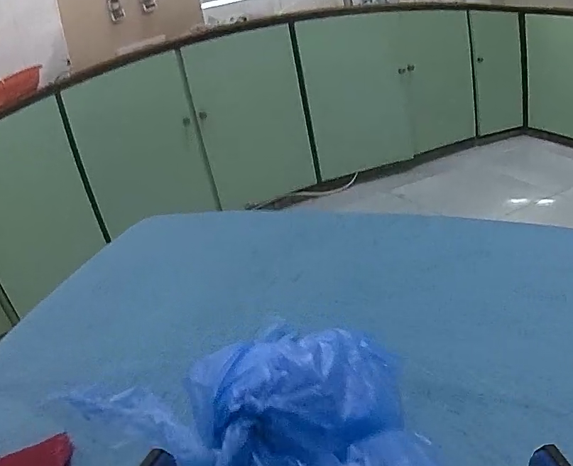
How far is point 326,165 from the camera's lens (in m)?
1.805

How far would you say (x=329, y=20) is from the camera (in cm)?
158.7

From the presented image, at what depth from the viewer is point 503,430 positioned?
15.5cm

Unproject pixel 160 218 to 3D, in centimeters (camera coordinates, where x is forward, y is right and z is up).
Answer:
(49.7, -14.6, 2.1)

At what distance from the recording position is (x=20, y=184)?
4.193 feet

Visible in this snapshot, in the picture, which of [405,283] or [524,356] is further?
[405,283]

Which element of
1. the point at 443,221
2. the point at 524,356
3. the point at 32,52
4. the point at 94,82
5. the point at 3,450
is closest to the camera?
the point at 524,356

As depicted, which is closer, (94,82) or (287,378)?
(287,378)

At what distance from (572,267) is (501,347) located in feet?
0.317

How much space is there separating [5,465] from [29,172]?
1.355 m

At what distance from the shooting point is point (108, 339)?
11.62 inches

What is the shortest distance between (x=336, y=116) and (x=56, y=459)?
169.8 cm

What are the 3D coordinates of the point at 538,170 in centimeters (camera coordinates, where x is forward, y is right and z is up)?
(172.2, 110.5, 33.2)

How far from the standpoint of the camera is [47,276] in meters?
1.401

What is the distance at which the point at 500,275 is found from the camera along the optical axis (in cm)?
25.5

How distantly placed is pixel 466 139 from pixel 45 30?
2.080 metres

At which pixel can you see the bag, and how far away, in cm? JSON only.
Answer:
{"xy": [317, 453], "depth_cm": 11.9}

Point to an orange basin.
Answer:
(8, 84)

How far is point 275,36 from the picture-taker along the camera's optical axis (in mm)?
1538
